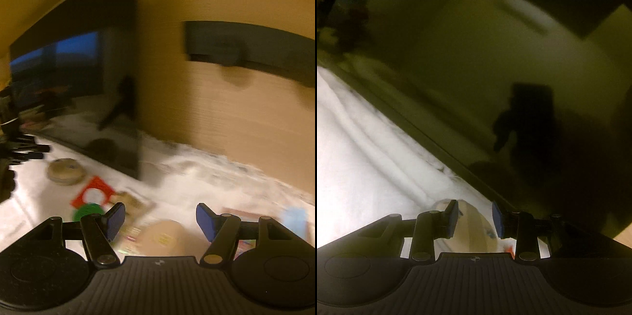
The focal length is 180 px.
Out of the point at 397,108 and the bright white cloth at 341,157, which one is the farther away?
point at 397,108
What's the z-distance of the point at 454,119 from the camera? (in cm) Leave out the unit.
24.9
depth from camera for the point at 579,211
(in cm) Leave out the unit.
23.0
Okay, the point at 615,228 versus the point at 592,117: which one's closer to the camera?
point at 592,117
Estimate the distance from the camera to the point at 458,23. (in cm) Leave out the unit.
19.1
How far does the camera sit from the point at 537,196? (in cm) Leave out the unit.
24.7
